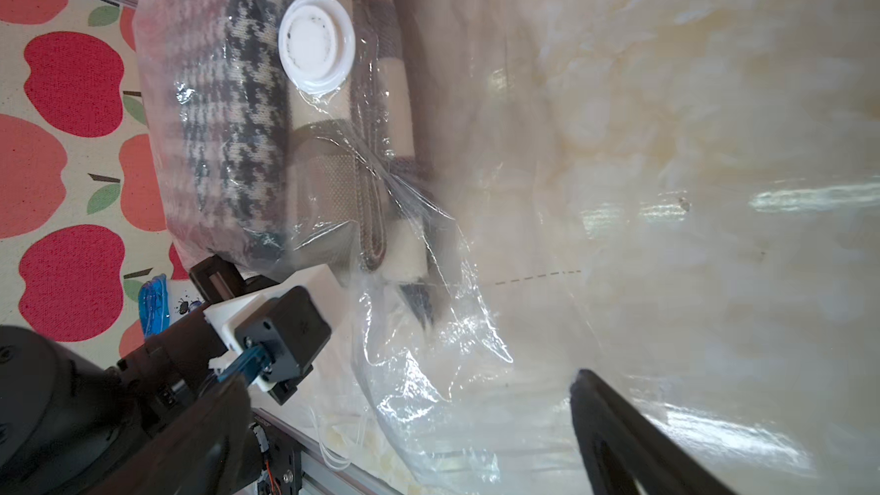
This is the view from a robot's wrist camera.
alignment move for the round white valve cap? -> left 0.052 m, then up 0.085 m
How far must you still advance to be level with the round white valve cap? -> about 0.150 m
